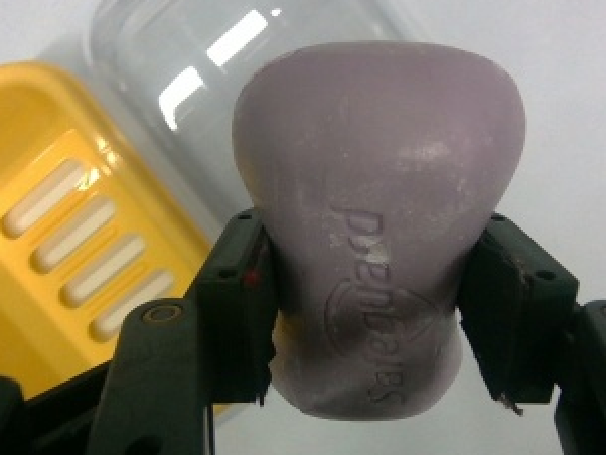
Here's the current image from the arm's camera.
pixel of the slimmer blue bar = no slimmer blue bar visible
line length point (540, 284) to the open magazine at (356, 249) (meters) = not in view
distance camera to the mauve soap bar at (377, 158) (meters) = 0.065
